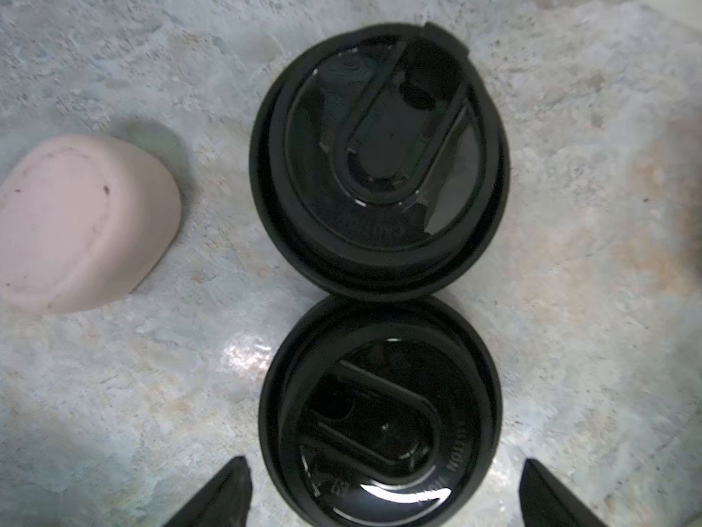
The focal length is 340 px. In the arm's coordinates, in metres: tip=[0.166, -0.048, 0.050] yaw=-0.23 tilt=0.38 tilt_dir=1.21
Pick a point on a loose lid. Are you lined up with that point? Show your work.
Loose lid: at (382, 430)
Going straight down, the gripper lands at: (378, 437)
Offset right in the image ≈ 0.002 m
Offset up in the image ≈ 0.001 m
Image right, in the arm's axes = (cos(yaw), sin(yaw)) = (cos(-0.23), sin(-0.23)) = (0.974, -0.228)
Image up, in the arm's axes = (-sin(yaw), cos(yaw)) = (0.228, 0.974)
Move = offset right × image right + offset up × image up = 0.002 × (0.974, -0.228) + 0.001 × (0.228, 0.974) = (0.002, 0.001) m
New position = tip + move = (0.166, -0.048) + (0.002, 0.001) = (0.168, -0.047) m
Distance to move = √(0.002² + 0.001²) = 0.002 m
Lined up (within 0.02 m)? 0.002 < 0.02, so yes
